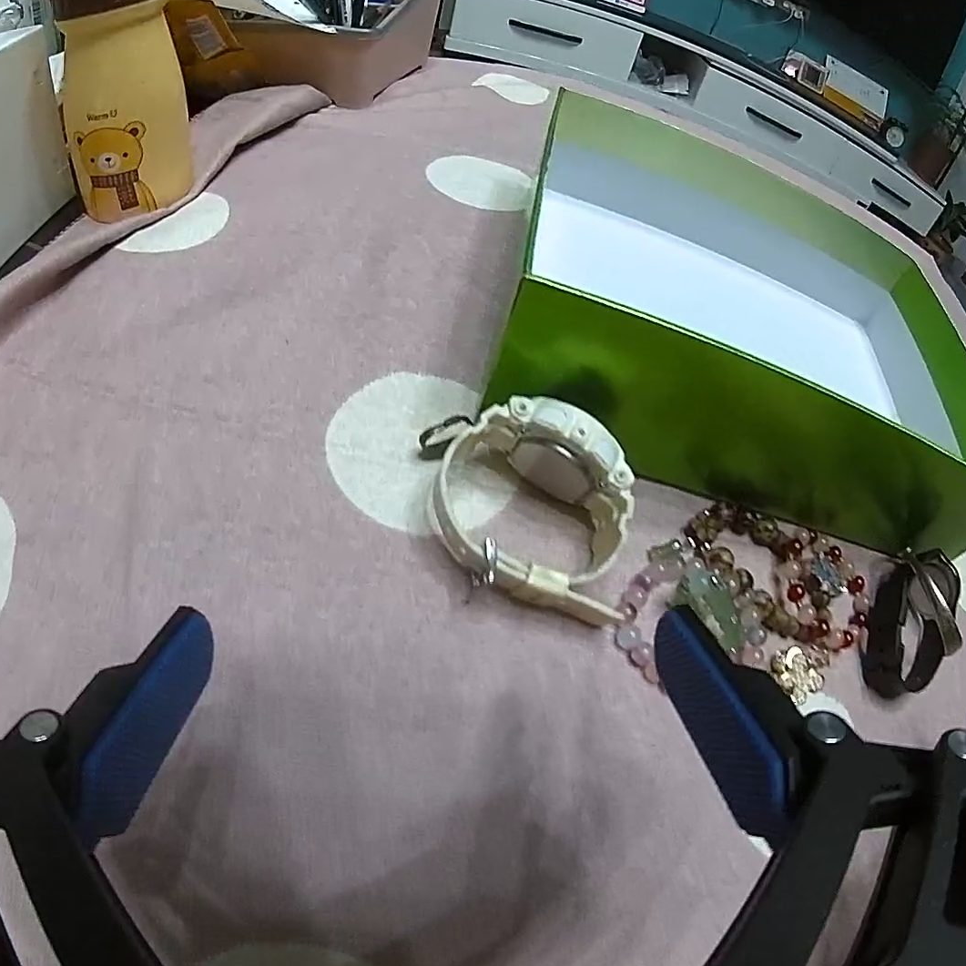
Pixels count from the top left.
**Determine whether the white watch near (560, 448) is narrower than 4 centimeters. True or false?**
false

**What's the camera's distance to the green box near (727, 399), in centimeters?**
about 16.5 centimeters

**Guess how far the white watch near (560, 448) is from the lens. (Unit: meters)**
about 0.170 meters

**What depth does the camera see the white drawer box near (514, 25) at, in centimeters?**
about 135.5 centimeters

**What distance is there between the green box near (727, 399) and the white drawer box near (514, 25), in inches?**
about 70.0 inches

